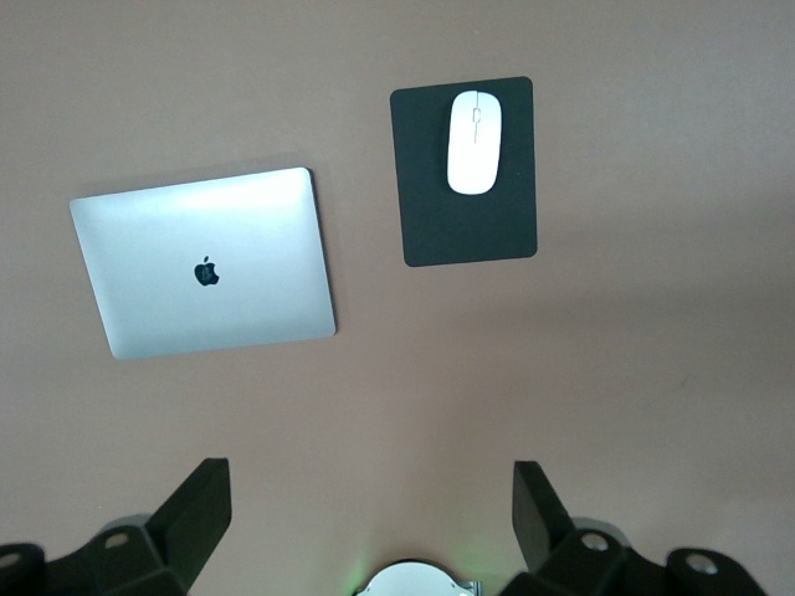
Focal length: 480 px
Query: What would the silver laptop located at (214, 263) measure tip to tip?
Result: Around 304 mm, longest side.
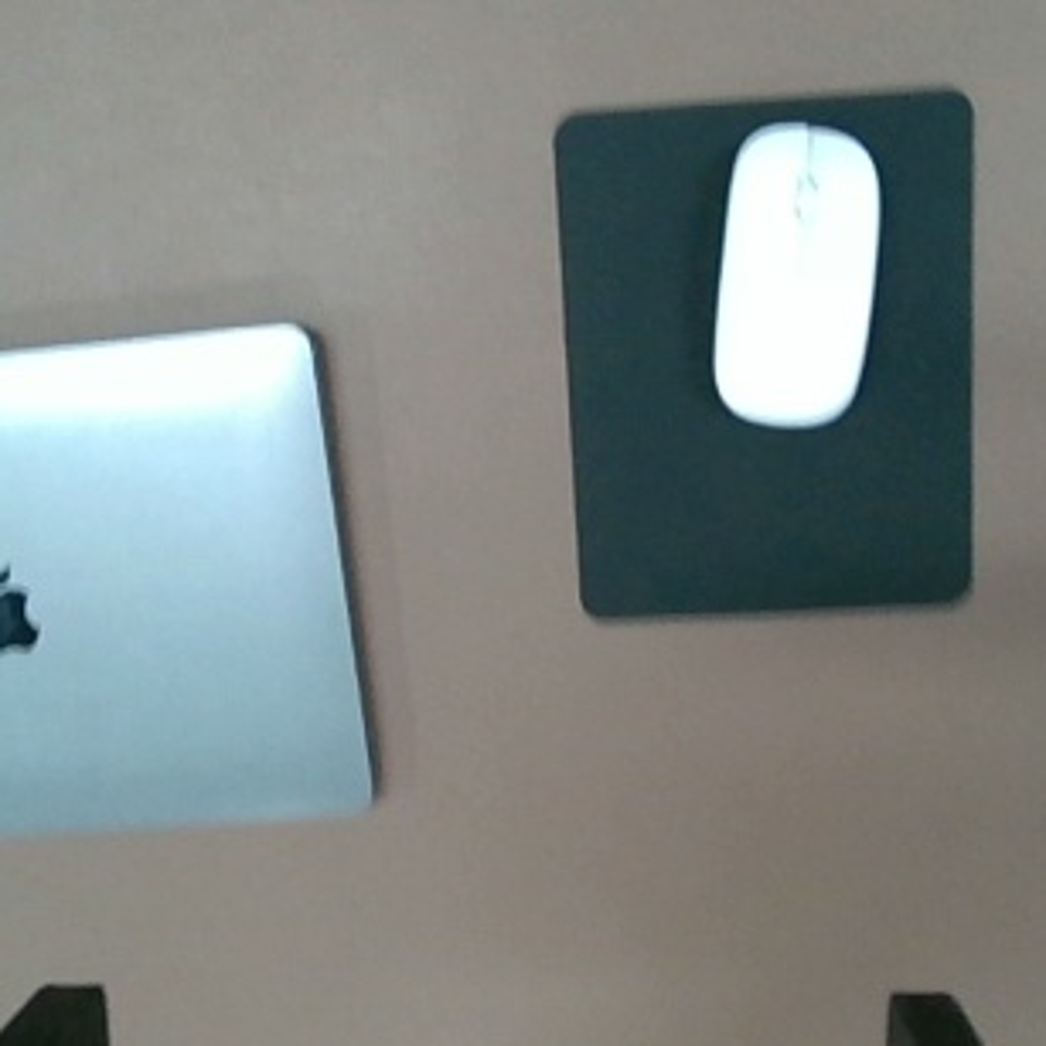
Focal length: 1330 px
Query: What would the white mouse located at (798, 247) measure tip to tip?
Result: Around 115 mm, longest side.
